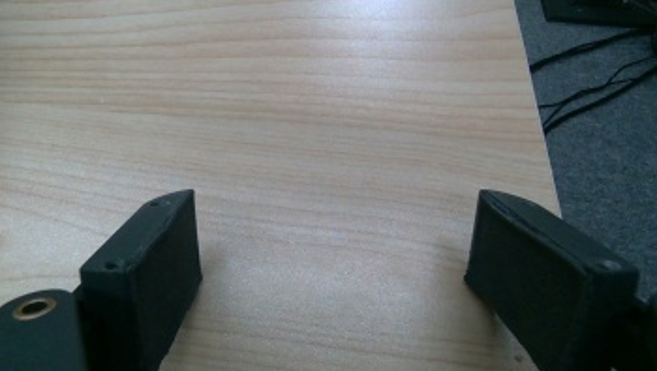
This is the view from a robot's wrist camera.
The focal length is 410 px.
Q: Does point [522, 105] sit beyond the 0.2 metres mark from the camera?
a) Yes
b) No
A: b) No
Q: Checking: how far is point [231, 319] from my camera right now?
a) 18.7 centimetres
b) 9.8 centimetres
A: b) 9.8 centimetres
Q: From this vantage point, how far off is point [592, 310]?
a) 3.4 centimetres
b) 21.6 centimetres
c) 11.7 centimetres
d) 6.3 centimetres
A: d) 6.3 centimetres
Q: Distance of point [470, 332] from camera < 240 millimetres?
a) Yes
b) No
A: a) Yes
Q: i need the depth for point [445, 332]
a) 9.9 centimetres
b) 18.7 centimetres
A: a) 9.9 centimetres
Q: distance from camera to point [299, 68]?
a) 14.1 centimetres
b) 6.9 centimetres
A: a) 14.1 centimetres
